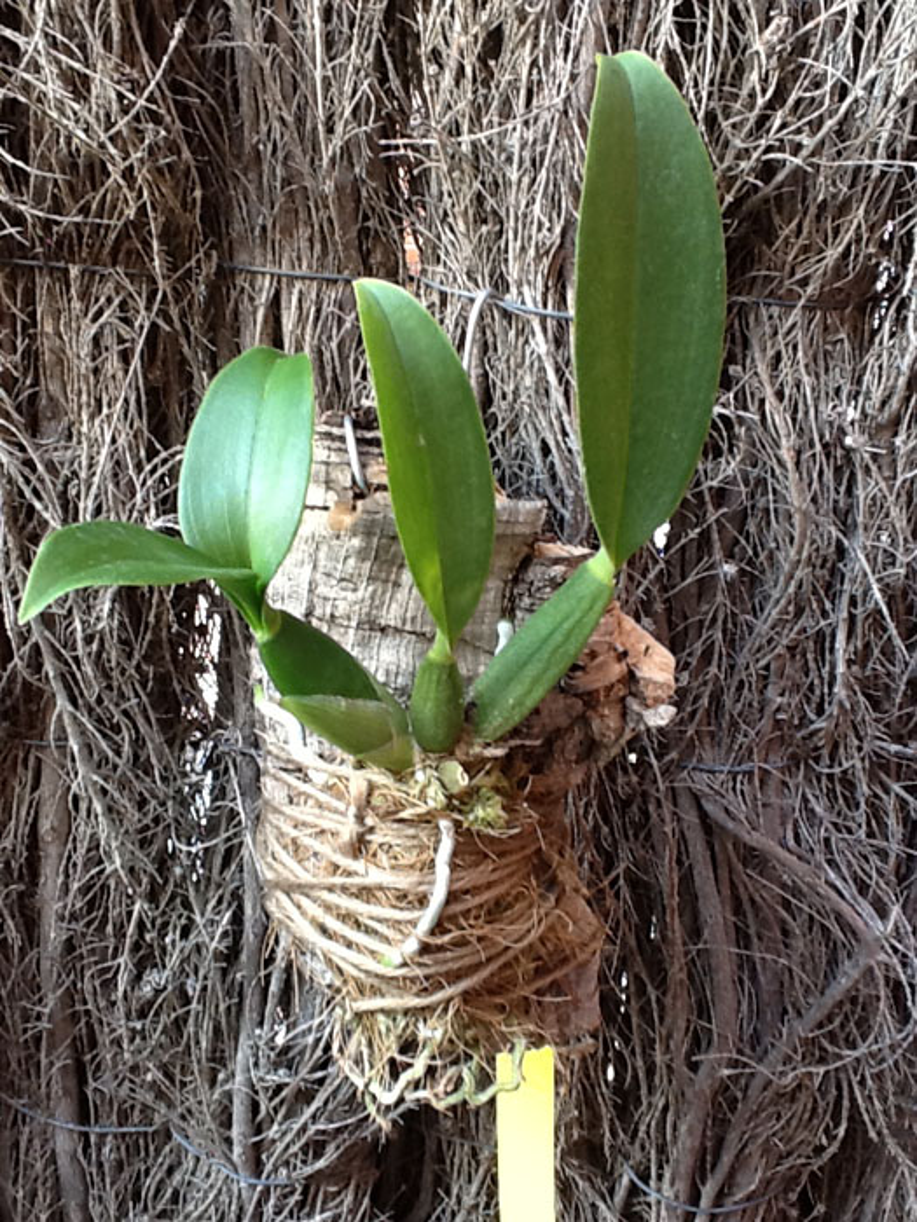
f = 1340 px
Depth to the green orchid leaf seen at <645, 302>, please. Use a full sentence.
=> From where the picture was taken, the green orchid leaf seen at <645, 302> is about 31.5 cm away.
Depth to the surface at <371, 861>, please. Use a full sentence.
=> From where the picture was taken, the surface at <371, 861> is about 36.6 cm away.
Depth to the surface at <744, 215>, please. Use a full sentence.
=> From where the picture was taken, the surface at <744, 215> is about 47.2 cm away.
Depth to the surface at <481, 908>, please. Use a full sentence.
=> From where the picture was taken, the surface at <481, 908> is about 37.2 cm away.
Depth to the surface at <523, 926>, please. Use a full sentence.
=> From where the picture was taken, the surface at <523, 926> is about 38.1 cm away.
